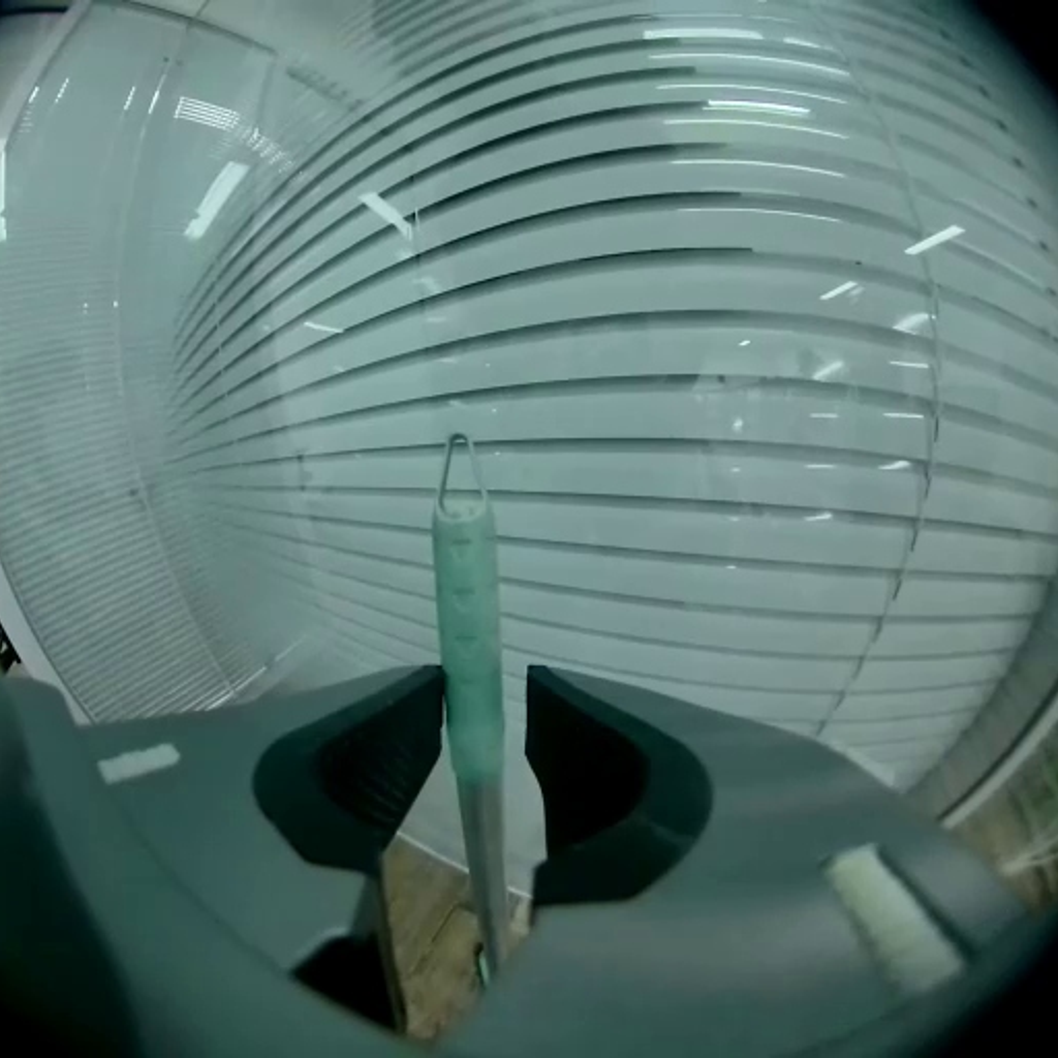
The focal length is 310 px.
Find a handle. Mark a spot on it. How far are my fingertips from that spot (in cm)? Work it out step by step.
Where the fingertips would meet: pixel (467, 663), depth ≈ 10.7 cm
Handle: pixel (468, 598), depth ≈ 9.4 cm
Forward = object depth - fingertip depth = 9.4 - 10.7 = -1.3 cm
Right of the fingertips ≈ 0.1 cm
Down from the fingertips ≈ -2.8 cm
Distance = √(forward² + right² + down²) = √((-1.3)² + 0.1² + (-2.8)²) = 3.1 cm
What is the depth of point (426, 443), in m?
0.14
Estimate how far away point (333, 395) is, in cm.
15.9
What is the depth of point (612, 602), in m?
0.13
